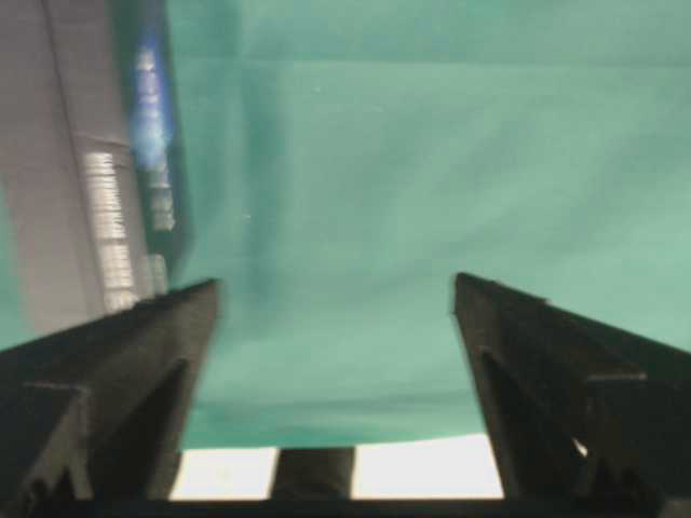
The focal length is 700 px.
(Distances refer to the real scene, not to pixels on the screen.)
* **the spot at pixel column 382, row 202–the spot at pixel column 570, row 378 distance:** 280 mm
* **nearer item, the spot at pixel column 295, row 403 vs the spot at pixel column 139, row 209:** the spot at pixel column 139, row 209
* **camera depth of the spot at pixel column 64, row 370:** 98 mm
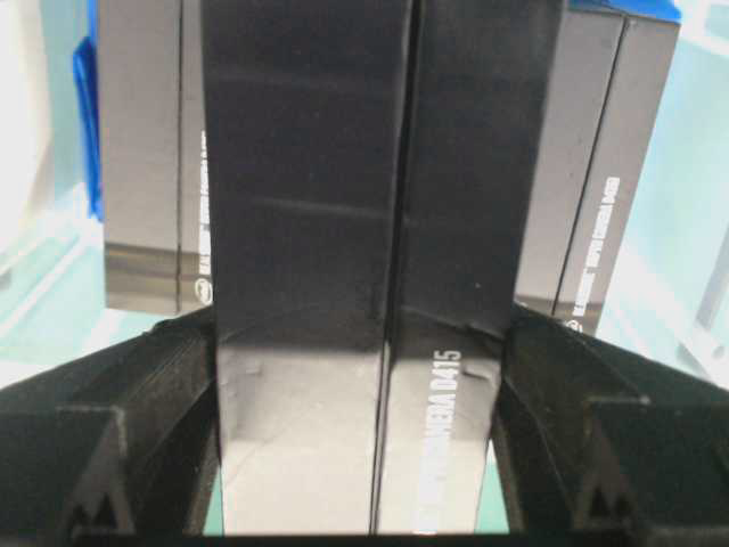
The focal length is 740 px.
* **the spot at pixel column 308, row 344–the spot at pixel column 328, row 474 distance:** 31 mm
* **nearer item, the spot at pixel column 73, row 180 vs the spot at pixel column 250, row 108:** the spot at pixel column 250, row 108
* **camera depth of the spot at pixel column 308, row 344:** 131 mm
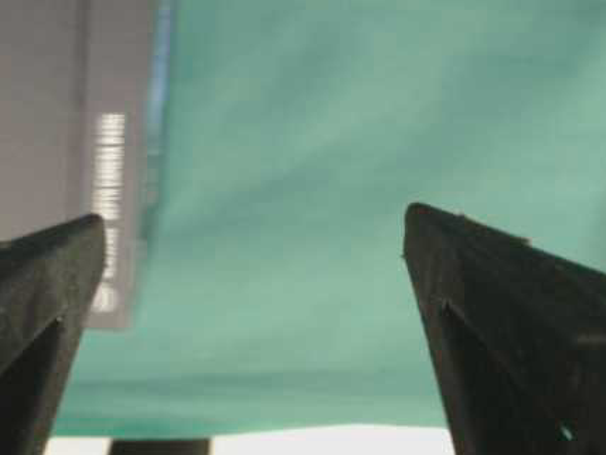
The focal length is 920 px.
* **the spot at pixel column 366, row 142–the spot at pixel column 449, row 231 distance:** 256 mm
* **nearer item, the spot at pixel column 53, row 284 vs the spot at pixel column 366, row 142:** the spot at pixel column 53, row 284
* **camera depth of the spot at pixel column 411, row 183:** 402 mm
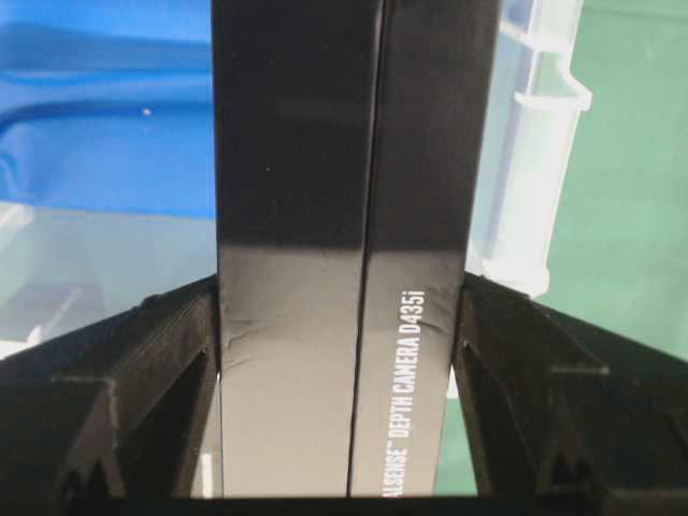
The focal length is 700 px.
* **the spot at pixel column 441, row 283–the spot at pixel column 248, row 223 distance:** 41 mm
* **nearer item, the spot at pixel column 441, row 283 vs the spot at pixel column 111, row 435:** the spot at pixel column 111, row 435
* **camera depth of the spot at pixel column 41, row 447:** 80 mm
